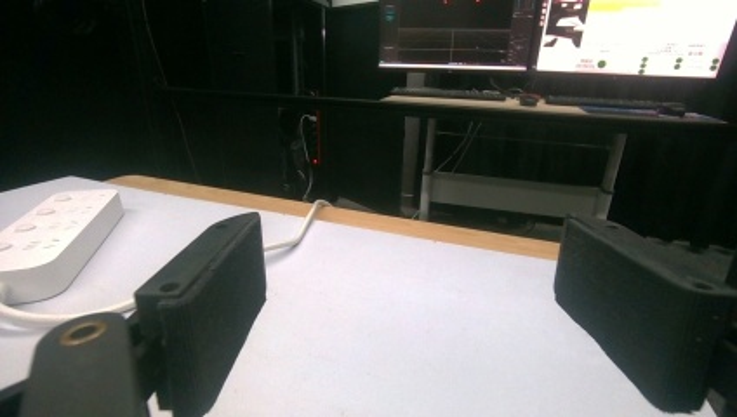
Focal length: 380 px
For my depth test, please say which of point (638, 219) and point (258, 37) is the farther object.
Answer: Point (638, 219).
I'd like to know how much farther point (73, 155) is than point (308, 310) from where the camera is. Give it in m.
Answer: 0.96 meters.
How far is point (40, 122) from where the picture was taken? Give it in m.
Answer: 1.16 meters.
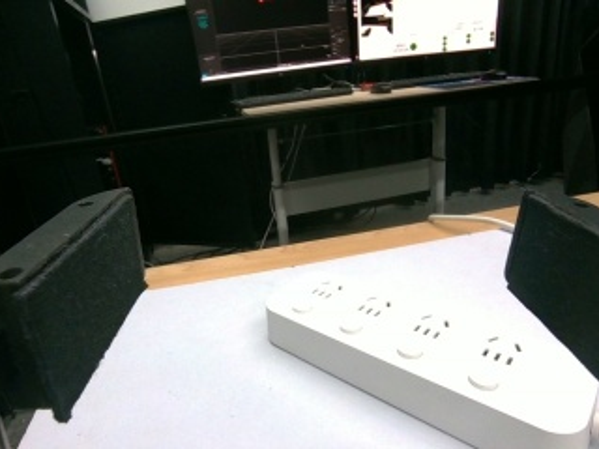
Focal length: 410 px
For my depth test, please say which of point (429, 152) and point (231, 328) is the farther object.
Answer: Point (429, 152).
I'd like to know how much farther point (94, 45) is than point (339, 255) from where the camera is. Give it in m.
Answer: 1.36 meters.
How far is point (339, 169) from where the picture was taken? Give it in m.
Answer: 2.36 meters.
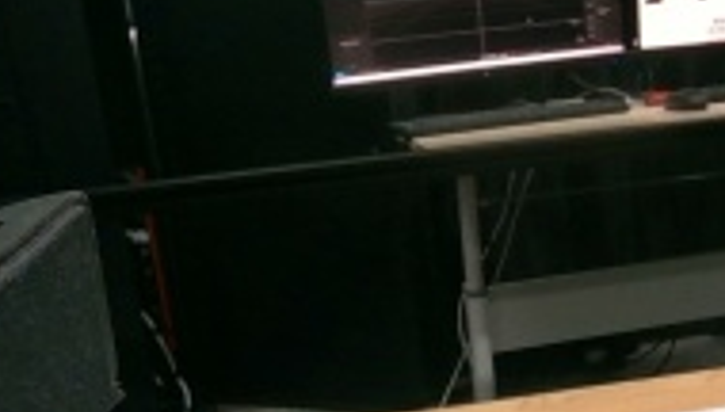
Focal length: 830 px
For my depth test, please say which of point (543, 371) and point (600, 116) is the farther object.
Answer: Point (543, 371).
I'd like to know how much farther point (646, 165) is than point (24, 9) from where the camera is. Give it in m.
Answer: 0.86 meters.
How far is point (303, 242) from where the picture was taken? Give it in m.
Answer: 2.14 meters.
